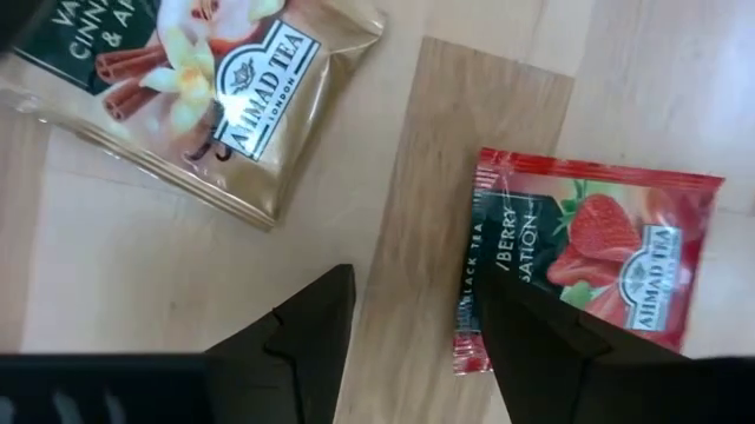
Operator: On the wrist camera, does the arm need to shift up or down to be pointed dead at the dark-green label at column 87, row 28?
Robot: up
Operator: Could you tell me the side and height adjustment to line the gripper up with the red strawberry tea sachet at column 588, row 230? Answer in centimetres. Use signs: + is left and down.
Robot: [-4.2, -1.9]
Operator: Where does the dark-green label at column 87, row 28 sit, left or right, with respect to the gripper?
Robot: left
Operator: Checking: how far is the red strawberry tea sachet at column 588, row 230 from my camera right now? Answer in centimetres.
Robot: 9.5
